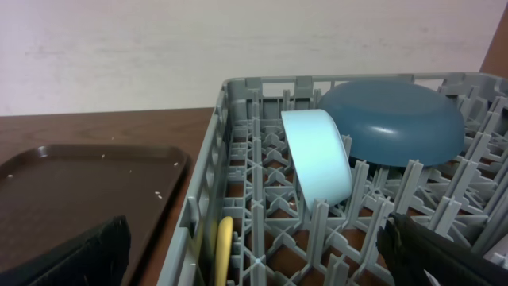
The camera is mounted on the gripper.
The range from the camera to the grey rack seen at (244, 187) is 14.2 in.
The range from the camera to the yellow spoon seen at (225, 231) is 10.4 in.
The TCP must translate sideways to align with the yellow spoon seen at (225, 231), by 1.1 in left.
